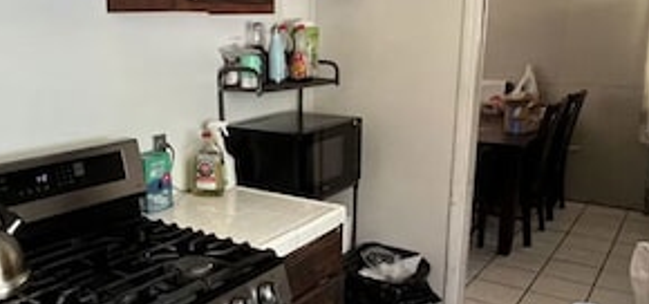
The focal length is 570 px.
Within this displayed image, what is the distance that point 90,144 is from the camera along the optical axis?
1749mm

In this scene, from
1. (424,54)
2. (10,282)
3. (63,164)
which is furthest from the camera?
(424,54)

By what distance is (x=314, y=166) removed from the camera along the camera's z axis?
228cm

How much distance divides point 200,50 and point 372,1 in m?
0.84

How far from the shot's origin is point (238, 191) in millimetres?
2148

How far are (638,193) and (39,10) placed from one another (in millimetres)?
4638

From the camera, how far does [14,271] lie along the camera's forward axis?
47.1 inches

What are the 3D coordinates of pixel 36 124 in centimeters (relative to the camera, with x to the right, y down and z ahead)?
(-85, -8, 159)

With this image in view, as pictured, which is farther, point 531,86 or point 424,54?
point 531,86

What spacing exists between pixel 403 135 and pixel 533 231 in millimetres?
2143

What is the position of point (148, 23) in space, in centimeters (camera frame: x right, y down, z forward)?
(-61, -44, 192)

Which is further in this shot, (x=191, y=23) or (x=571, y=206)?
(x=571, y=206)

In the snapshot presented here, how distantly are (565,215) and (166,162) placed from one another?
3652 mm

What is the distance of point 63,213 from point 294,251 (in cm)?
69

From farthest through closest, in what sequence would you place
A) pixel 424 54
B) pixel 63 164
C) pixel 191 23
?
pixel 424 54 → pixel 191 23 → pixel 63 164

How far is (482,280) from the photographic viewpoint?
3.49 m

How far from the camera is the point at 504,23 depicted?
5099 millimetres

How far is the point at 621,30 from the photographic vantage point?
4.71 metres

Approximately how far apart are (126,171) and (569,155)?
4.18 meters

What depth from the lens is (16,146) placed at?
5.05ft

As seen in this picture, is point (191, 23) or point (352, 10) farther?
point (352, 10)

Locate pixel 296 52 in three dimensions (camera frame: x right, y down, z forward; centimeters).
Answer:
(-13, -41, 240)

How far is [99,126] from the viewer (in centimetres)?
178
